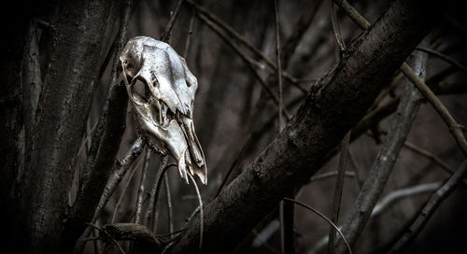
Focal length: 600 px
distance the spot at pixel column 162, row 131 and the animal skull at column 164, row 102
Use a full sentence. A string stretched from the spot at pixel column 162, row 131 to the animal skull at column 164, row 102 would measure 1.6 in.
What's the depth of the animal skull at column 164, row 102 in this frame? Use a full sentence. The camera's distance to the animal skull at column 164, row 102 comes out to 33.8 in.
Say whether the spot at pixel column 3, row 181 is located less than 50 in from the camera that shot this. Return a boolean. true
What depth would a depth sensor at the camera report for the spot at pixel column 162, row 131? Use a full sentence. Looking through the camera, the spot at pixel column 162, row 131 is about 33.7 in away.
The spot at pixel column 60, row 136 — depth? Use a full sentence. The spot at pixel column 60, row 136 has a depth from the camera of 41.5 in.
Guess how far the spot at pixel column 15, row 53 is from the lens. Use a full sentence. From the look of it, the spot at pixel column 15, row 53 is 41.8 in from the camera.
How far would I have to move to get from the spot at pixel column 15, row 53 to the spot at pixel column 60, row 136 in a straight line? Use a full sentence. The 3D distance between the spot at pixel column 15, row 53 and the spot at pixel column 60, row 136 comes to 6.6 in.
